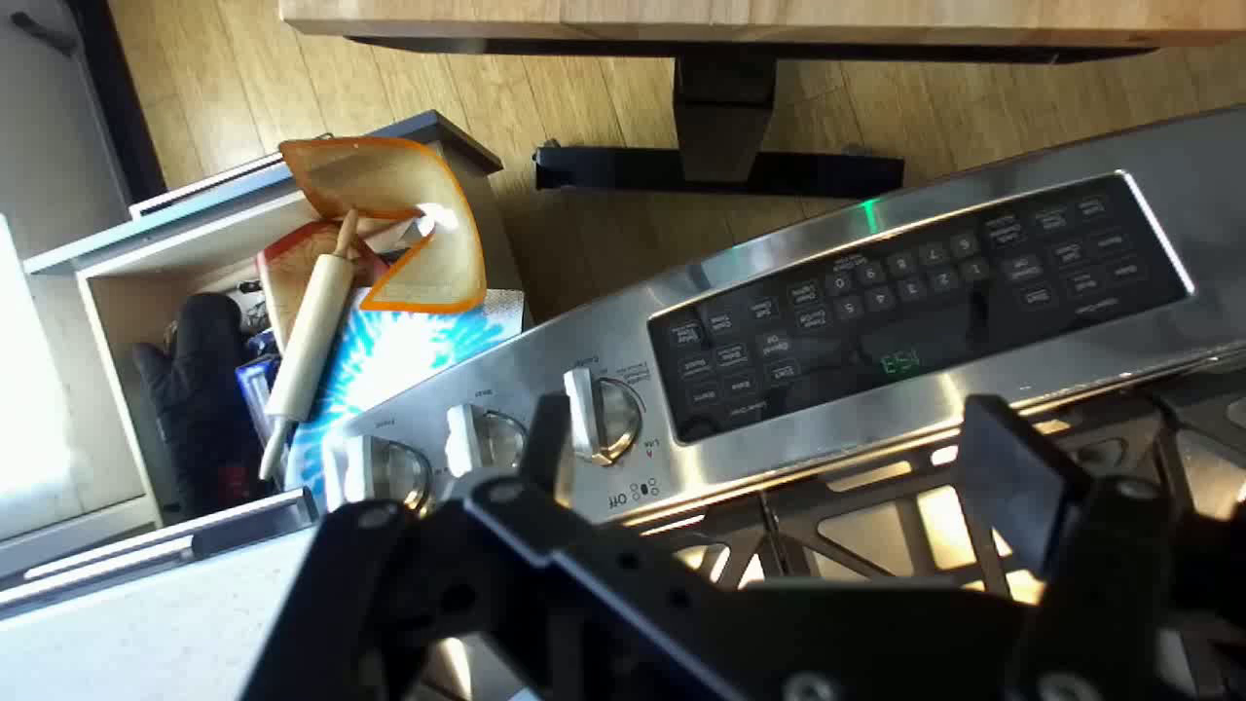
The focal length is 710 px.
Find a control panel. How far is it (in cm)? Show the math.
Position in the image: (914, 313)
Edges: (662, 375), (1157, 232)
Size in the image = √((1157 - 662)² + (375 - 232)²) = 515 px
Physical size ≈ 29.5 cm
Distance = focal length × physical size / size in the image = 710 × 29.5 / 515 = 40.7 cm
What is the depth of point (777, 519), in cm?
40.5
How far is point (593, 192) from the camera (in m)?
1.34
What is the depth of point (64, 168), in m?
1.36
